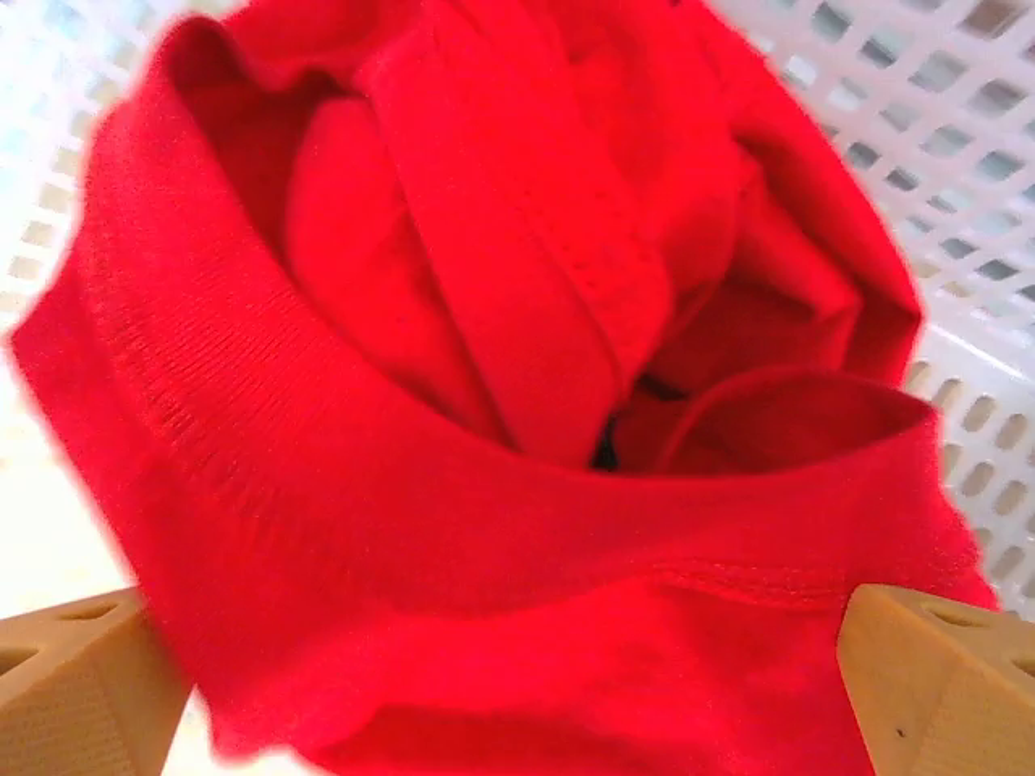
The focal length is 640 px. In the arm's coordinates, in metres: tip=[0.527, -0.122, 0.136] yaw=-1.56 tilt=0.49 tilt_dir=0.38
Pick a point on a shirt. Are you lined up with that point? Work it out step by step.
Shirt: at (405, 534)
Going straight down, the gripper lands at: (518, 613)
Gap right in the image ~ -0.012 m
Gap up in the image ~ 0.015 m
Image right, in the arm's axes = (cos(yaw), sin(yaw)) = (cos(-1.56), sin(-1.56)) = (0.011, -1.000)
Image up, in the arm's axes = (-sin(yaw), cos(yaw)) = (1.000, 0.011)
Move = gap right * image right + gap up * image up = -0.012 * (0.011, -1.000) + 0.015 * (1.000, 0.011) = (0.015, 0.012) m
Goal = tip + move = (0.527, -0.122) + (0.015, 0.012) = (0.542, -0.110) m
Length of the move = sqrt(0.015**2 + 0.012**2) = 0.019 m
Lined up (within 0.02 m)? 0.019 < 0.02, so yes
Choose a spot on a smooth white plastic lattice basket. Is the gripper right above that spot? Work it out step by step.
Smooth white plastic lattice basket: at (906, 97)
Going straight down, the gripper lands at: (518, 613)
Gap right in the image ~ 0.070 m
Gap up in the image ~ 0.092 m
Image right, in the arm's axes = (cos(yaw), sin(yaw)) = (cos(-1.56), sin(-1.56)) = (0.011, -1.000)
Image up, in the arm's axes = (-sin(yaw), cos(yaw)) = (1.000, 0.011)
Move = gap right * image right + gap up * image up = 0.070 * (0.011, -1.000) + 0.092 * (1.000, 0.011) = (0.093, -0.069) m
Goal = tip + move = (0.527, -0.122) + (0.093, -0.069) = (0.620, -0.191) m
Length of the move = sqrt(0.093**2 + (-0.069)**2) = 0.116 m
Lined up (within 0.02 m)? 0.116 >= 0.02, so no
